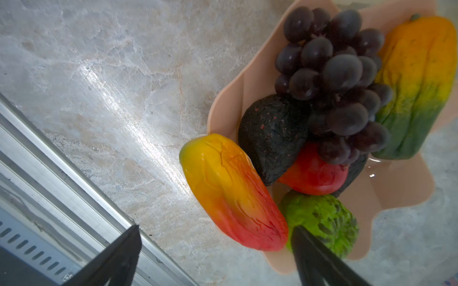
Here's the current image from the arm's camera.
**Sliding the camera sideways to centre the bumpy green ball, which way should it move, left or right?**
right

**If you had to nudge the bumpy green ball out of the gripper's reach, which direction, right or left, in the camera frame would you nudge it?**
right

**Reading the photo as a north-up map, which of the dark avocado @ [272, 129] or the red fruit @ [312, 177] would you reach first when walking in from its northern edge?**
the dark avocado

